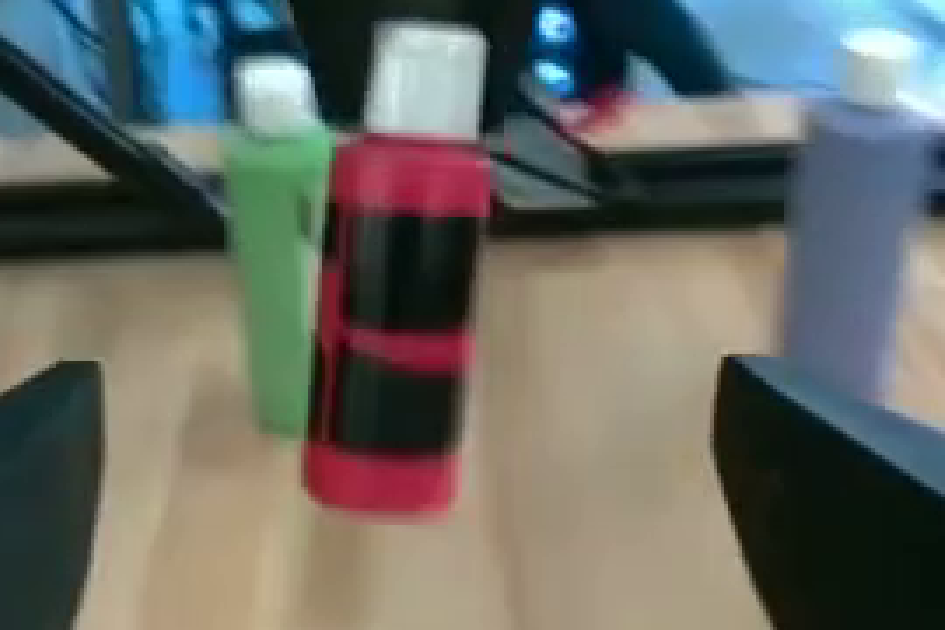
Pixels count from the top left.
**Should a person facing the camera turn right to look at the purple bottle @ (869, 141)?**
No

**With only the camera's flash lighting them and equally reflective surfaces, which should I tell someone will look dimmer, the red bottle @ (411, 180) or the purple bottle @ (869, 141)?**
The purple bottle

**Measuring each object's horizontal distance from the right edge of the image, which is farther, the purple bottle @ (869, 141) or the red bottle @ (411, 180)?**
The red bottle

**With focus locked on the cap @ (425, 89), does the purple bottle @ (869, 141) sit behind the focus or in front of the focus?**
Behind the focus

